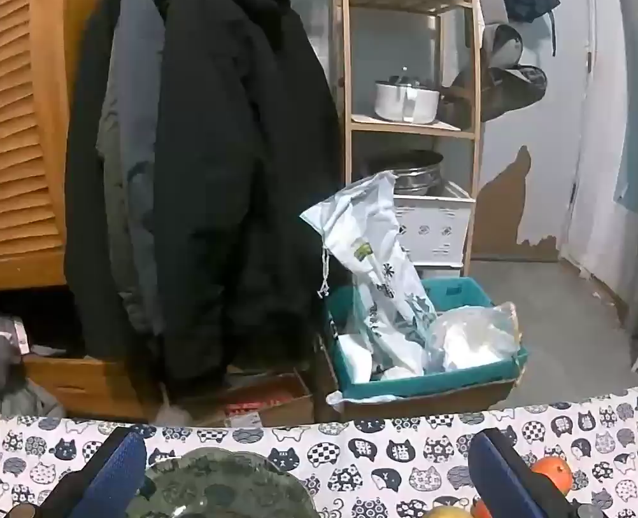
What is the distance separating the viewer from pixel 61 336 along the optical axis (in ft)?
2.811

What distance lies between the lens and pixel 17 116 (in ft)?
1.752

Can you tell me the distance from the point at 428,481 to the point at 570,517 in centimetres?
41.5

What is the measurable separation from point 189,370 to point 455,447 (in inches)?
17.76

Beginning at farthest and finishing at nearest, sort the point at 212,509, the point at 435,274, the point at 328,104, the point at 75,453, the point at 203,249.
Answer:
the point at 435,274 > the point at 328,104 > the point at 203,249 > the point at 75,453 > the point at 212,509

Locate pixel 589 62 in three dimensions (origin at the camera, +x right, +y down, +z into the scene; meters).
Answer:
(1.294, -1.010, 1.382)

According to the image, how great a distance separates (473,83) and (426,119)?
0.463 feet

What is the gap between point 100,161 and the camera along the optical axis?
0.546m

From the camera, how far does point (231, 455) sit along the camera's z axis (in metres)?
0.394

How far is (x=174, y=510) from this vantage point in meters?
0.365

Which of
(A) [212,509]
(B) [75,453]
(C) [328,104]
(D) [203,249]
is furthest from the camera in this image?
(C) [328,104]

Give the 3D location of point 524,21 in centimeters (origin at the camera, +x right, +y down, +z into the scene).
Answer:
(87.2, -105.8, 128.3)

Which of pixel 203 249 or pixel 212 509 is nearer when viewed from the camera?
pixel 212 509

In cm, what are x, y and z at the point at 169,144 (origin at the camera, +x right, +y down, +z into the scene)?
(-21.5, -17.3, 52.8)

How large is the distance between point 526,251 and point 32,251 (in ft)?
6.648

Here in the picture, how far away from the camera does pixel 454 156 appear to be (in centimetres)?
111.1

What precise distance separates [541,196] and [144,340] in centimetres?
181.1

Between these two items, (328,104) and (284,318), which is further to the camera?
(328,104)

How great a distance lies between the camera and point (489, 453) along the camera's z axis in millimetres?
87

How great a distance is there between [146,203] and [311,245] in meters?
0.281

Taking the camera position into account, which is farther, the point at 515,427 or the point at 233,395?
the point at 233,395

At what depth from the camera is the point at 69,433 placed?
16.79 inches

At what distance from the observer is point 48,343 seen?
0.833 m
